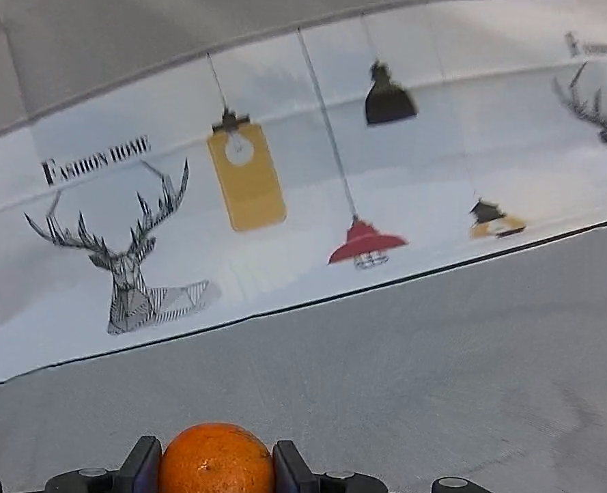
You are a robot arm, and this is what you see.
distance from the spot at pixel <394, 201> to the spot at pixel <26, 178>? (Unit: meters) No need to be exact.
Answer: 0.41 m.
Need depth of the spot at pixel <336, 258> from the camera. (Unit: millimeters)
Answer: 511 mm.
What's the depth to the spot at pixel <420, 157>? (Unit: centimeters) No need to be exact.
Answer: 54 cm.
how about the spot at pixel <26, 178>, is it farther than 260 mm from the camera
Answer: Yes.
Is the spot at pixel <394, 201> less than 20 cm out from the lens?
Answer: No.
